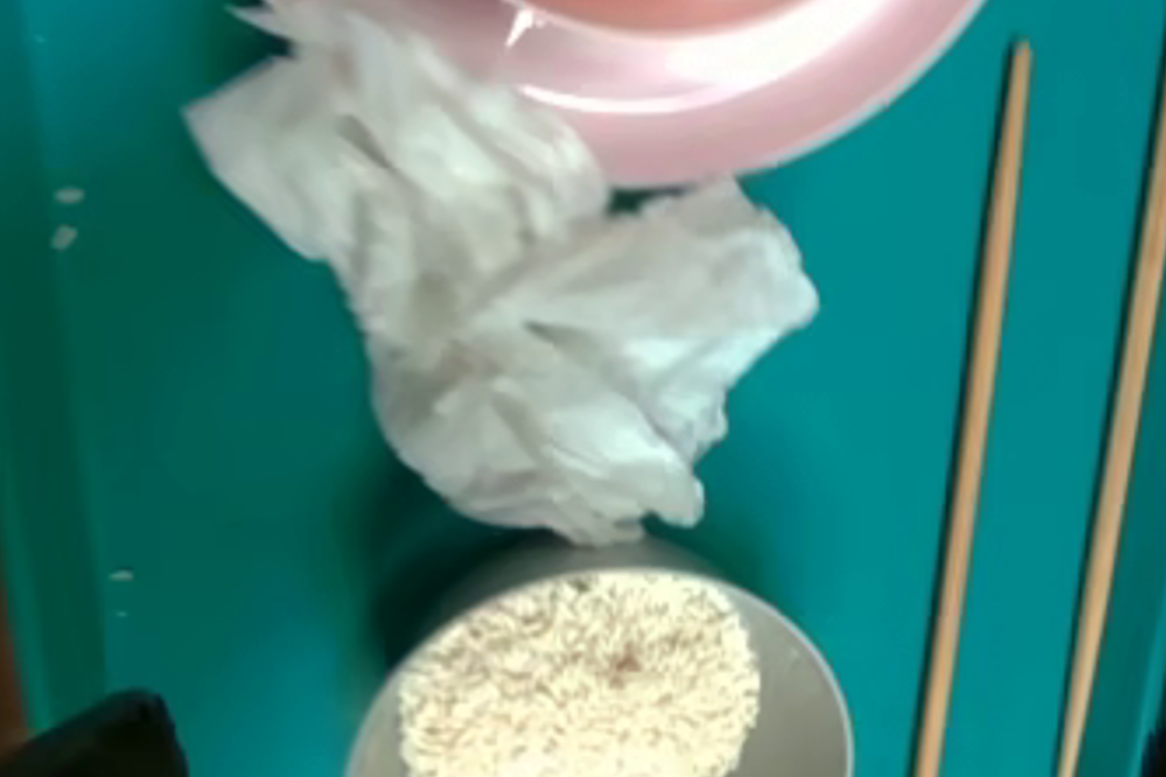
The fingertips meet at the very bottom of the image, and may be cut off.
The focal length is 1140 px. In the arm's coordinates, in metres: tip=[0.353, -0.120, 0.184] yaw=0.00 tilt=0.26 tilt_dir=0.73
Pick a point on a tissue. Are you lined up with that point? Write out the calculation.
Tissue: pixel (568, 320)
Where the gripper would land: (526, 328)
Gap right in the image ≈ 0.008 m
Gap up in the image ≈ 0.002 m
Image right, in the arm's axes = (cos(yaw), sin(yaw)) = (cos(0.00), sin(0.00)) = (1.000, 0.000)
Image up, in the arm's axes = (-sin(yaw), cos(yaw)) = (0.000, 1.000)
Move = gap right × image right + gap up × image up = 0.008 × (1.000, 0.000) + 0.002 × (0.000, 1.000) = (0.008, 0.002) m
Target = tip + move = (0.353, -0.120) + (0.008, 0.002) = (0.361, -0.118) m
Distance to move = √(0.008² + 0.002²) = 0.008 m
Lined up (within 0.02 m)? 0.008 < 0.02, so yes
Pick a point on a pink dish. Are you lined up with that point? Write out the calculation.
Pink dish: pixel (691, 106)
Where the gripper would land: (526, 328)
Gap right in the image ≈ 0.041 m
Gap up in the image ≈ 0.041 m
Image right, in the arm's axes = (cos(yaw), sin(yaw)) = (cos(0.00), sin(0.00)) = (1.000, 0.000)
Image up, in the arm's axes = (-sin(yaw), cos(yaw)) = (0.000, 1.000)
Move = gap right × image right + gap up × image up = 0.041 × (1.000, 0.000) + 0.041 × (0.000, 1.000) = (0.041, 0.041) m
Target = tip + move = (0.353, -0.120) + (0.041, 0.041) = (0.394, -0.079) m
Distance to move = √(0.041² + 0.041²) = 0.058 m
Lined up (within 0.02 m)? 0.058 ≥ 0.02, so no
